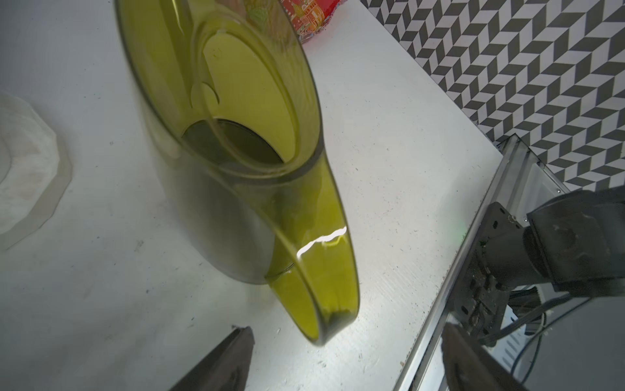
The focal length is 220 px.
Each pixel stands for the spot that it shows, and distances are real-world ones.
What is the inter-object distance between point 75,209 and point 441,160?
438 mm

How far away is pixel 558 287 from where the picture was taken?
0.203 meters

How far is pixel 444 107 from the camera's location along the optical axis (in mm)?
420

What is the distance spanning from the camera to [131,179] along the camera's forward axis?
7.85 inches

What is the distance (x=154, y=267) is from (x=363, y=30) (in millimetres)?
482

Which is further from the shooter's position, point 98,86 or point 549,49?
point 549,49

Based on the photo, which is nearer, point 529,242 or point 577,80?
point 529,242

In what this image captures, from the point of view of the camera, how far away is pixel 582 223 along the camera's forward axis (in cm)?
19.1

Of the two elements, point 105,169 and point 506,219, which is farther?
point 506,219

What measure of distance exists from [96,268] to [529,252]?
0.407m

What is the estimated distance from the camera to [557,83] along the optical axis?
392 millimetres

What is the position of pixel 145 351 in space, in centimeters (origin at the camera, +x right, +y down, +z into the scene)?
(-14.0, 9.8, 16.3)

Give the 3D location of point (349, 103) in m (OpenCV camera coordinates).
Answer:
(0.027, -0.153, 0.334)

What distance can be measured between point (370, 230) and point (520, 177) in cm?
35.0

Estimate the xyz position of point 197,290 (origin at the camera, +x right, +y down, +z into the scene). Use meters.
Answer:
(-0.116, 0.064, 0.187)

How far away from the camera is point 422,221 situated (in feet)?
0.985

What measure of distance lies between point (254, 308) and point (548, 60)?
0.587 meters

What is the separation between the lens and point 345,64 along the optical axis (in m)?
0.365

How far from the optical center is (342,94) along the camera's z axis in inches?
13.19

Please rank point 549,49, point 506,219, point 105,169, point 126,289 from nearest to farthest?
1. point 126,289
2. point 105,169
3. point 506,219
4. point 549,49

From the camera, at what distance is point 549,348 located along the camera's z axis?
0.293 metres

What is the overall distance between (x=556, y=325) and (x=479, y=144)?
11.60 inches

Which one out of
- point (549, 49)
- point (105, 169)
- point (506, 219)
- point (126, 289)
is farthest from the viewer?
point (549, 49)
